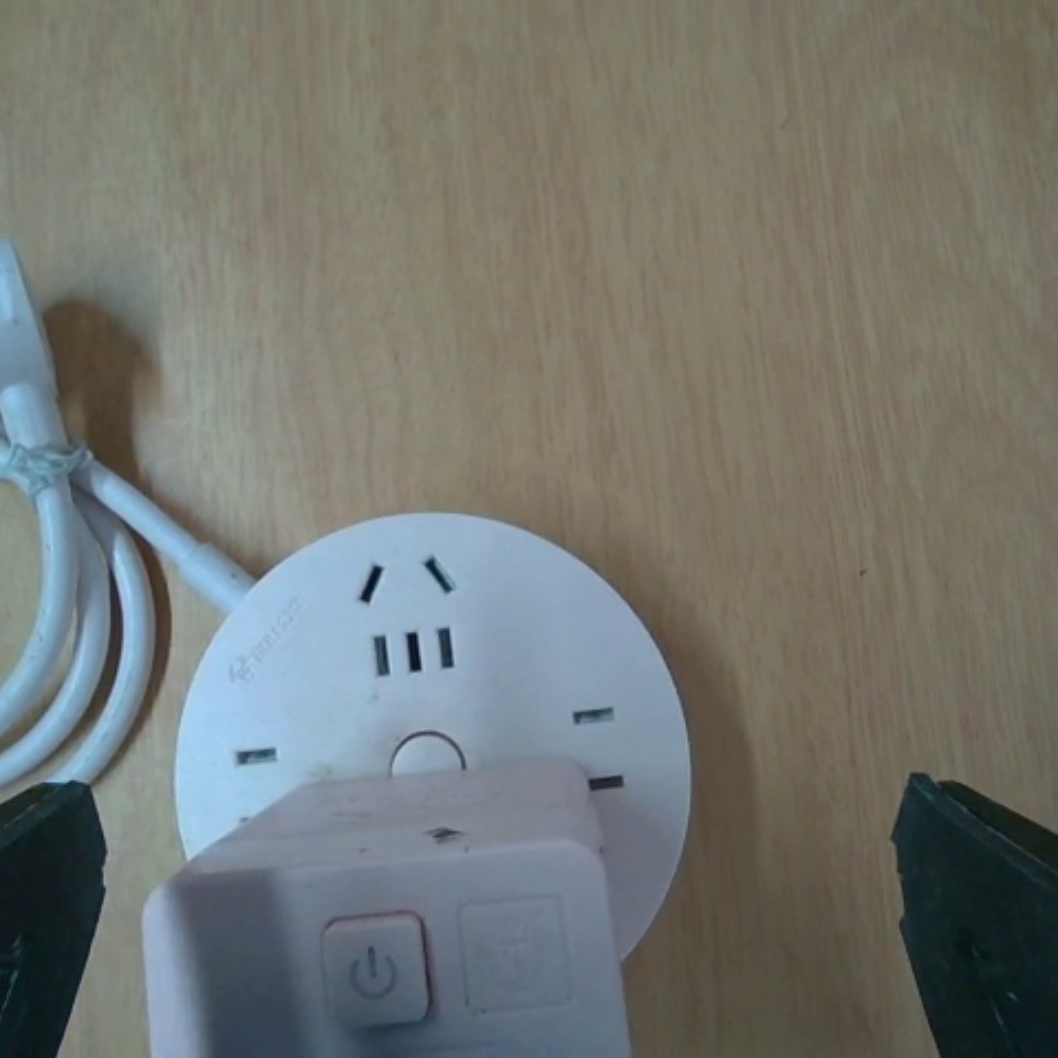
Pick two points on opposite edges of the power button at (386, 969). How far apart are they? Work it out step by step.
Actual span ≈ 1.2 cm
Edge pixels: (324, 976), (427, 965)
Span in pixels = √((427 - 324)² + (976 - 965)²) = 104 px
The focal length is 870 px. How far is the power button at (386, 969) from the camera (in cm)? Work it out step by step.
Depth = focal length × actual span / span in pixels = 870 × 1.2 / 104 = 10.0 cm
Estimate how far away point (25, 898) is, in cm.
8.1
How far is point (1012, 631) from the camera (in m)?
0.189
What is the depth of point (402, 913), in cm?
10.5
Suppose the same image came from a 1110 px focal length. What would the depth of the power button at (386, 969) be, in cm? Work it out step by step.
Depth = focal length × actual span / span in pixels = 1110 × 1.2 / 104 = 12.8 cm
